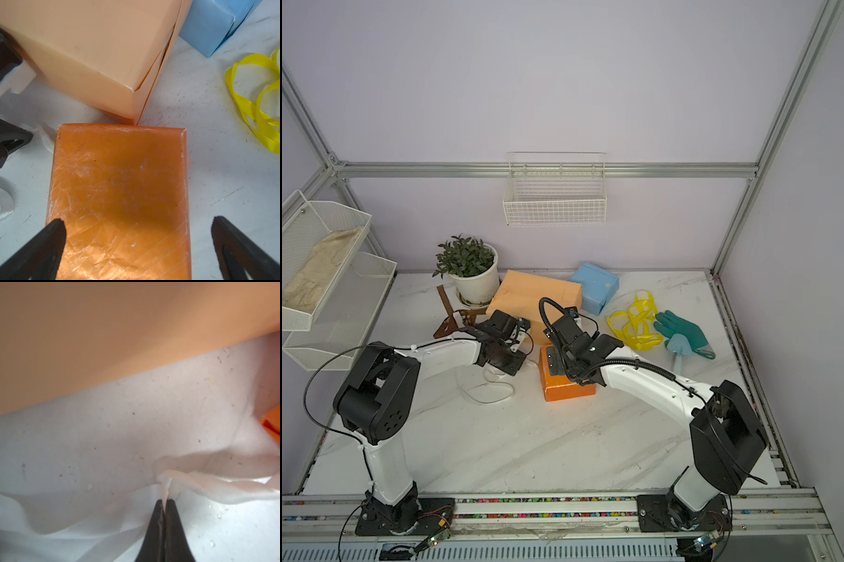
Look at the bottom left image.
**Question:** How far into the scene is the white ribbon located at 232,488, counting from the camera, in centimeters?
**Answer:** 8.7cm.

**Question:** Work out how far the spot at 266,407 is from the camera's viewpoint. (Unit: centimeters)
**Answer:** 8.0cm.

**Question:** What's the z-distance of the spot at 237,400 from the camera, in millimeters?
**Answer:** 83mm.

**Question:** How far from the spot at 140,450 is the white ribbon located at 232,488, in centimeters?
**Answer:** 6.0cm.

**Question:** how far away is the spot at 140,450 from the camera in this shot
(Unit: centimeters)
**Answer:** 9.7cm.

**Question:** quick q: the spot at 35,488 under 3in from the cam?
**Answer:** No.

